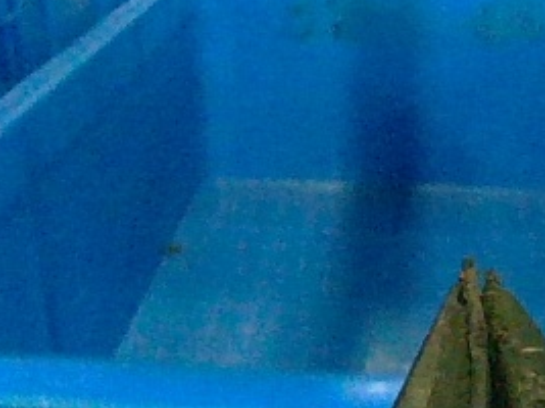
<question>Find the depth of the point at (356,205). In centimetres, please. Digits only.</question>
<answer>57.3</answer>
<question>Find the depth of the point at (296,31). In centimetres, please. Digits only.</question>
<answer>55.6</answer>
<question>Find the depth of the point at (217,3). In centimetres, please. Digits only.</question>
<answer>55.5</answer>
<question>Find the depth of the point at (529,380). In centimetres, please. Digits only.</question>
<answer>7.9</answer>
